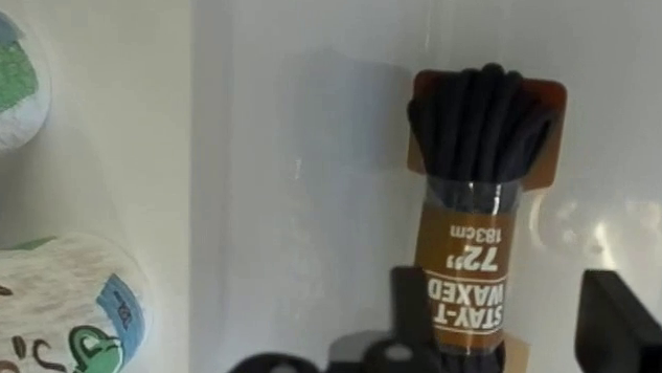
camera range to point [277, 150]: 28 cm.
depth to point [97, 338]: 27 cm.
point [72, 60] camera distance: 30 cm.
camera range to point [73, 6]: 30 cm.
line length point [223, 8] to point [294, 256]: 9 cm.
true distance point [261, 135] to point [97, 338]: 9 cm.
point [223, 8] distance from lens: 28 cm.
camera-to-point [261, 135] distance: 29 cm.
